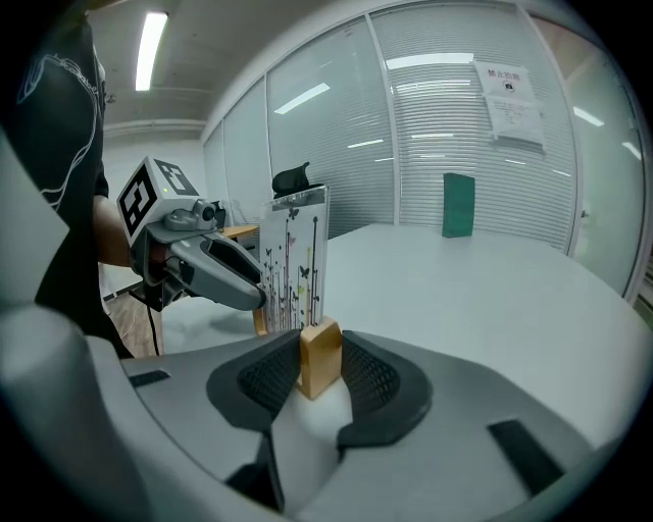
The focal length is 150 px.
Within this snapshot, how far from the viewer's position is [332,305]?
23.8cm

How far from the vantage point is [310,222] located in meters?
0.10

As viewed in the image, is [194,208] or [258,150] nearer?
[194,208]

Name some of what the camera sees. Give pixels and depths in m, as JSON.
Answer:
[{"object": "green box", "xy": [458, 205], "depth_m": 0.493}, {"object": "wooden base bar", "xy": [318, 357], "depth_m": 0.100}]

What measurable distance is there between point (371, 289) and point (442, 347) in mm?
149

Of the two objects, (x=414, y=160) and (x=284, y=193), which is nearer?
(x=414, y=160)

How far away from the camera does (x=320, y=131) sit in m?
0.94

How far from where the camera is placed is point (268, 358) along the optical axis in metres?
0.07

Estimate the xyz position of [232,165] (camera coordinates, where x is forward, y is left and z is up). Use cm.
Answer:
(174.8, 127.2, 126.5)

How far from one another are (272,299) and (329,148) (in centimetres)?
116.2

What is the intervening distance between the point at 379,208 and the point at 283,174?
0.70 metres

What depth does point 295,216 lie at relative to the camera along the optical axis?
108mm

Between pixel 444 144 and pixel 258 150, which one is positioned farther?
pixel 258 150

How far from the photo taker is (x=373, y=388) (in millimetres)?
67

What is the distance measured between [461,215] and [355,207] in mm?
634

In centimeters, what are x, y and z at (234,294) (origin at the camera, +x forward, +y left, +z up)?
(11.5, 7.5, -3.1)

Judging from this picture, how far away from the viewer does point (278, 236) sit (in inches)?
4.74

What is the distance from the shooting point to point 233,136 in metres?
1.56
